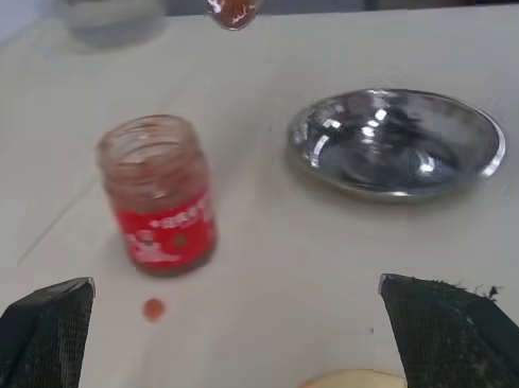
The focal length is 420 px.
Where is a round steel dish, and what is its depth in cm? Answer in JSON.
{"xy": [381, 144], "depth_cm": 31.4}
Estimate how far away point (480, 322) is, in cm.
6.8
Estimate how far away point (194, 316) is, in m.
0.232
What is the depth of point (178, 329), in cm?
22.7
